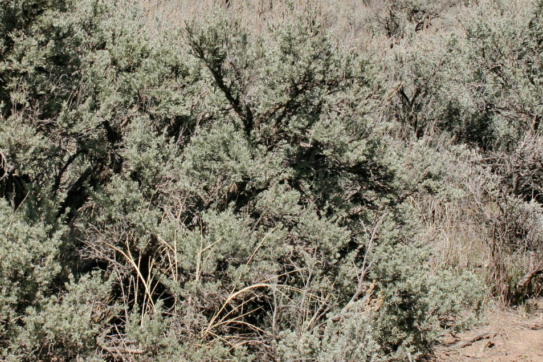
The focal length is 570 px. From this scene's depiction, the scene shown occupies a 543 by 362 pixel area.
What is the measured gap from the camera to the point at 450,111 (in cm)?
734

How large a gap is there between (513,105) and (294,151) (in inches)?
131

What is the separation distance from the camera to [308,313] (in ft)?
12.1

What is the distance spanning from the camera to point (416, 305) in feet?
12.8

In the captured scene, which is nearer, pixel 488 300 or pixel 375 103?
pixel 375 103

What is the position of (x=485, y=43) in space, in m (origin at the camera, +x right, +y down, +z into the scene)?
(2.49, -1.63, 6.77)

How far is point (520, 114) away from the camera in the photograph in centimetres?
611

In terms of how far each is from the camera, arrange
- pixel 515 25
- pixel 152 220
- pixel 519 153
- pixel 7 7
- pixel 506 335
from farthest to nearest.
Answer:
1. pixel 515 25
2. pixel 519 153
3. pixel 506 335
4. pixel 152 220
5. pixel 7 7

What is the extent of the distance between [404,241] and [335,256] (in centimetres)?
66

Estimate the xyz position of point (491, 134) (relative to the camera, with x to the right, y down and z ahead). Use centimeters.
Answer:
(256, -57, 694)

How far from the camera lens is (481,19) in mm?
6961

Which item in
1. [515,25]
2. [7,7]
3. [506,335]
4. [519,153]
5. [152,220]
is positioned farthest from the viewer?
[515,25]

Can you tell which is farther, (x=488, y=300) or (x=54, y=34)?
(x=488, y=300)

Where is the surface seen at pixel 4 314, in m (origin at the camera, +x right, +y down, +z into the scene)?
(-1.40, 0.70, 2.93)

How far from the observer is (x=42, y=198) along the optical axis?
11.5 feet

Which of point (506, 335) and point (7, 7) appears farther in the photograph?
point (506, 335)

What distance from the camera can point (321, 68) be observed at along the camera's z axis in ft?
12.1

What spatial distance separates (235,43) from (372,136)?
3.68ft

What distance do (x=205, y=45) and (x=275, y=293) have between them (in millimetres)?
1624

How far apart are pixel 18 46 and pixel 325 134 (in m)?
1.93

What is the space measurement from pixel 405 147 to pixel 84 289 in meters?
3.70

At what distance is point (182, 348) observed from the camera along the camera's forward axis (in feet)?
10.7

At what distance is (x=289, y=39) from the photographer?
3.66m
